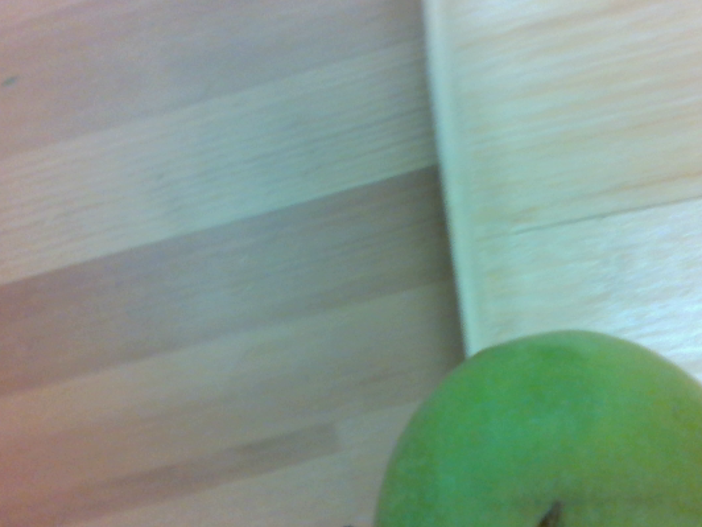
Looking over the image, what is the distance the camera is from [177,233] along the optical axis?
1.013 ft

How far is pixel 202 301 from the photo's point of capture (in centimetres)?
31.4

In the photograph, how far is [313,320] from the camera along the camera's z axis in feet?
1.029

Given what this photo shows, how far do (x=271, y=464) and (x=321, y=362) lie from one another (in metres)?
0.048

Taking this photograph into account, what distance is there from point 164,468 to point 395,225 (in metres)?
0.137

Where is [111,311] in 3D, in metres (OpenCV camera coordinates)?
(-0.094, 0.019, 0.316)

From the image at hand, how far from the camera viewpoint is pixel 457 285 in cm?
30.7

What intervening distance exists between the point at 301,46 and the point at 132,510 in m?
0.199

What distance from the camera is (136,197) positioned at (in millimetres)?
307

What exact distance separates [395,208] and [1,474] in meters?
0.194

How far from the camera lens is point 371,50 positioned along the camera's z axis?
0.956 ft

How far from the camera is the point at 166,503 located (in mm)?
333

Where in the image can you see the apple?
(573, 462)

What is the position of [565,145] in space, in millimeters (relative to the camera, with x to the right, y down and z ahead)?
(79, -43, 293)

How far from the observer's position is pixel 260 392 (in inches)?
12.62
